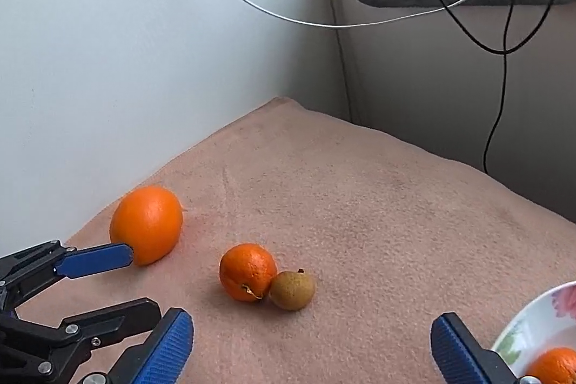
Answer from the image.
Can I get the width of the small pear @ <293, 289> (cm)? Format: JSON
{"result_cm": 2.8}

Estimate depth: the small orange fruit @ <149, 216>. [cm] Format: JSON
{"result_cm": 25.7}

